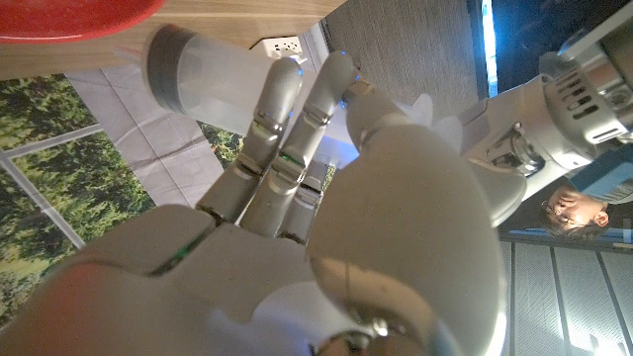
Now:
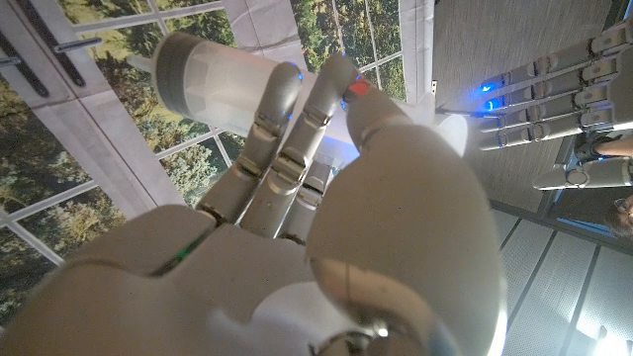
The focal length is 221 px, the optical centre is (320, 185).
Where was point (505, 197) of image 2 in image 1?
hidden
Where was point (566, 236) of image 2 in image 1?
[523, 246]
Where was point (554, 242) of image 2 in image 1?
[516, 253]
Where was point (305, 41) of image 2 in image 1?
[213, 139]
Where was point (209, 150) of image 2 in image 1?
hidden
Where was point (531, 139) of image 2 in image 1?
hidden
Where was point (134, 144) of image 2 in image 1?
out of view
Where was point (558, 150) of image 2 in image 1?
hidden
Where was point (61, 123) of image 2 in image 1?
out of view
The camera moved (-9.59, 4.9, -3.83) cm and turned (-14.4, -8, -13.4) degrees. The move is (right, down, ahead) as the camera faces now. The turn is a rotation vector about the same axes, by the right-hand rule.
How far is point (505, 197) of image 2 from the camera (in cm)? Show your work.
In image 1: hidden, so can't triangulate
Estimated depth ≈ 170.5 cm
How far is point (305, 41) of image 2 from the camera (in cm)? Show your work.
In image 1: (213, 139)
Lens distortion: small, but non-square pixels can throw off triangulation
Estimated depth ≈ 53.0 cm
